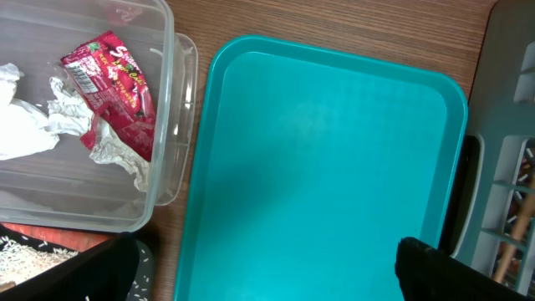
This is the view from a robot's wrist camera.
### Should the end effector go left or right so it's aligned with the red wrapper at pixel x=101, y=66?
left

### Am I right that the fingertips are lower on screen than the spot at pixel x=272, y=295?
no

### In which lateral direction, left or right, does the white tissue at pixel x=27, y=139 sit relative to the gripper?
left

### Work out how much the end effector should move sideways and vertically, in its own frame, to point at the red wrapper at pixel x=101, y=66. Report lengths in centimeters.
16.7 centimeters left; 3.0 centimeters up

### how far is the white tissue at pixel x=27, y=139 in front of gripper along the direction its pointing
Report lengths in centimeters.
18.3 centimeters

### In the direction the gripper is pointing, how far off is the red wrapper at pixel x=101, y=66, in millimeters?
209 millimeters

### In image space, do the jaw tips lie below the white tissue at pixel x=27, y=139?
yes

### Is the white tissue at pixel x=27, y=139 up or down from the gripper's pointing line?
down

